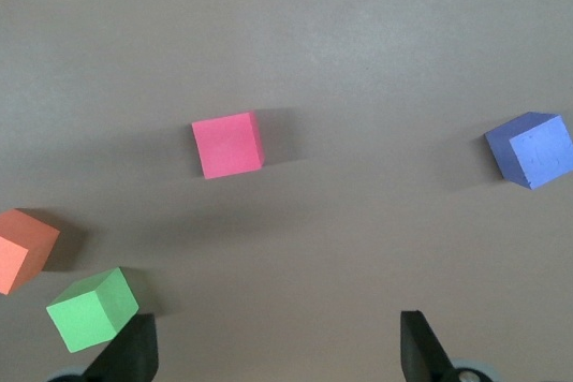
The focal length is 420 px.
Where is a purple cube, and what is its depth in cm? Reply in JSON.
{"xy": [532, 146], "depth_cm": 42.9}
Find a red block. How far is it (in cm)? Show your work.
Pixel: (230, 143)
Endpoints: (223, 117), (234, 174)
Span in the image = sqrt((234 - 223)**2 + (174 - 117)**2) = 58 px
Actual span ~ 5.8 cm
Distance from the camera = focal length * actual span / span in the image = 420 * 5.8 / 58 = 42.0 cm
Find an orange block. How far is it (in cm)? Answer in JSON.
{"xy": [8, 250], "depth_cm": 43.1}
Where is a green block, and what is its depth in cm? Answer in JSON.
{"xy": [96, 307], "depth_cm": 44.7}
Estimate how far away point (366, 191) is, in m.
0.494
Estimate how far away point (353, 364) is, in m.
0.536
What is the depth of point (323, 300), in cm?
51.9
